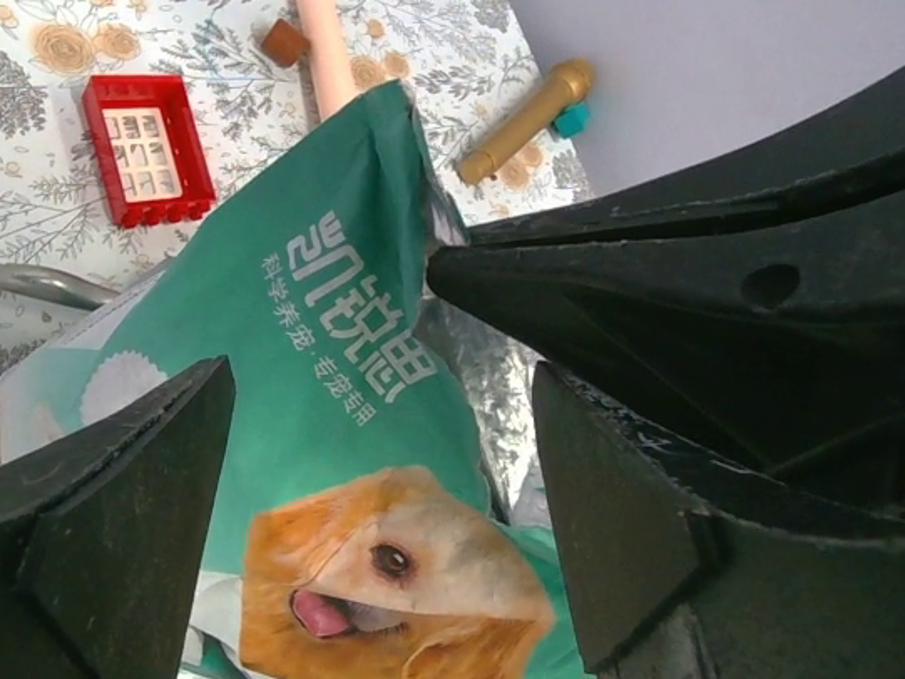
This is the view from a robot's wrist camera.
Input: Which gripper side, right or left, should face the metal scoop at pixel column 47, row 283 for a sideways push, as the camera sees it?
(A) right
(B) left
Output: B
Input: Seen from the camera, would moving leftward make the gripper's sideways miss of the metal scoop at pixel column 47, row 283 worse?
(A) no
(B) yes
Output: A
